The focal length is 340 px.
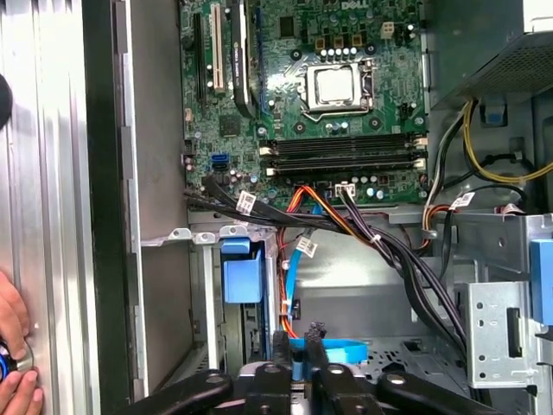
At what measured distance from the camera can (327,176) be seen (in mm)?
339

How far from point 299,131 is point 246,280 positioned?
18.7 centimetres

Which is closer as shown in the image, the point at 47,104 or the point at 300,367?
the point at 300,367

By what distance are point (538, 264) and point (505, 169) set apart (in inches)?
7.47

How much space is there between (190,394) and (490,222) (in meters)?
0.22

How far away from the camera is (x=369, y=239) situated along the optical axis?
0.948 ft

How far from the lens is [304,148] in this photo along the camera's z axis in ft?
1.11

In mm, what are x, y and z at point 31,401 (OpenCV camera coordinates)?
(-277, 215, 382)

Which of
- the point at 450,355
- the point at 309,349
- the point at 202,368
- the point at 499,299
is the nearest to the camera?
the point at 309,349

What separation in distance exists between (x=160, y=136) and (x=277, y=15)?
17.9 cm

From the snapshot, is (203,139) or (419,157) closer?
(419,157)

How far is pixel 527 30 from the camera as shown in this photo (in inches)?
7.73

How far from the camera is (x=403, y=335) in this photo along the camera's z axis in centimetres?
35.6

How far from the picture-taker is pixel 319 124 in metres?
0.34

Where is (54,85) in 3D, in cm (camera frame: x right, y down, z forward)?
(-25.4, -14.4, 38.6)

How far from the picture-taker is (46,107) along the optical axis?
386mm

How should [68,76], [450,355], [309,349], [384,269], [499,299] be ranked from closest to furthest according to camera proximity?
[309,349], [499,299], [450,355], [384,269], [68,76]

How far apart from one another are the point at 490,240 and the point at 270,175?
0.655 ft

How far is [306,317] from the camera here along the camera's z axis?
1.192 ft

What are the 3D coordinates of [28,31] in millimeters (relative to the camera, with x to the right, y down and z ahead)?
(-285, -206, 388)

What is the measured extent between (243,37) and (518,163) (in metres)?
0.29

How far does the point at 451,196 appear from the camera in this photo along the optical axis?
1.122 ft

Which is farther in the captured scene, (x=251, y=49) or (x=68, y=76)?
(x=68, y=76)
